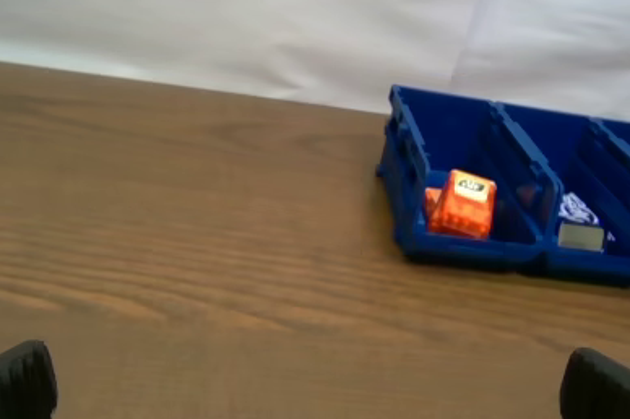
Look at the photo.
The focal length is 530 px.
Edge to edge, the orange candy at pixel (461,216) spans 40 millimeters.
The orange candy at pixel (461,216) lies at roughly 385 millimeters from the camera.
